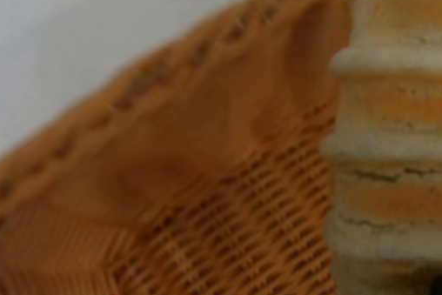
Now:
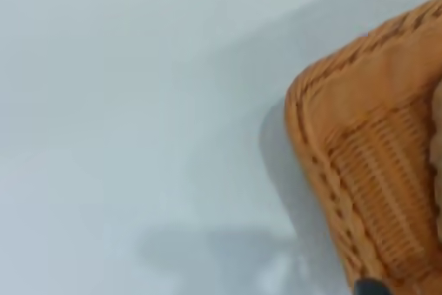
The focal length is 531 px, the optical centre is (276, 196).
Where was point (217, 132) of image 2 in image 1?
out of view
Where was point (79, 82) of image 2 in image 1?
out of view
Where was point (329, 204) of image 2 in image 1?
out of view
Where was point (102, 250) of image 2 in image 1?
out of view
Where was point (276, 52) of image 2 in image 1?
[14, 104]
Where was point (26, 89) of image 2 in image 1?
out of view
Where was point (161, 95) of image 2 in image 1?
out of view
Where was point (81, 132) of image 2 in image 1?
out of view
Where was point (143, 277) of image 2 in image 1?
out of view
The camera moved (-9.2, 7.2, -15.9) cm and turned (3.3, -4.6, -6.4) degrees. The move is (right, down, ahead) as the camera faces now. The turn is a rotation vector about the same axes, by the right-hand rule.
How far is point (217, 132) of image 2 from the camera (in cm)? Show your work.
Same point in image 1: out of view, so can't triangulate
Depth: about 39.9 cm
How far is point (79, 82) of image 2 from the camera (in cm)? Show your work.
Same point in image 1: out of view, so can't triangulate
Depth: about 39.2 cm
